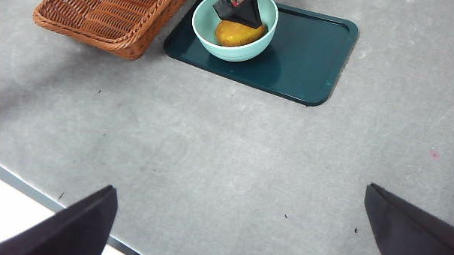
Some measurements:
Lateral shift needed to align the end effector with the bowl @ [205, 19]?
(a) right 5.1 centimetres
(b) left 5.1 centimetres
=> (b)
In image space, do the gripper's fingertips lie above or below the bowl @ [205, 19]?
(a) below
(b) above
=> (a)
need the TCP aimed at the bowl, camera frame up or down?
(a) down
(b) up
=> (b)
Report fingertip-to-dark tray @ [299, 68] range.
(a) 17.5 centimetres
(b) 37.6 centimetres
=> (b)
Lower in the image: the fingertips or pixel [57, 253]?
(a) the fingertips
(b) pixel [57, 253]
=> (b)
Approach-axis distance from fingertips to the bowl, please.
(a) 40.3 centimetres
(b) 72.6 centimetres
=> (a)
